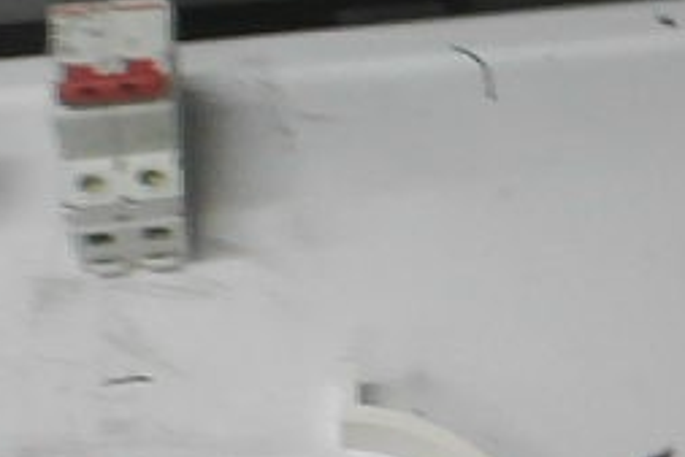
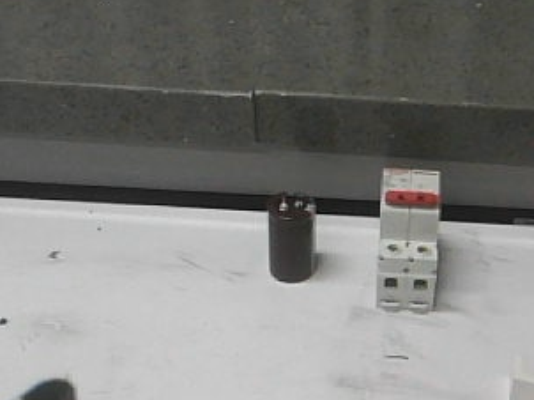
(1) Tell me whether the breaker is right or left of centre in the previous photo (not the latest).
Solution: left
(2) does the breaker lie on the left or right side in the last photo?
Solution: right
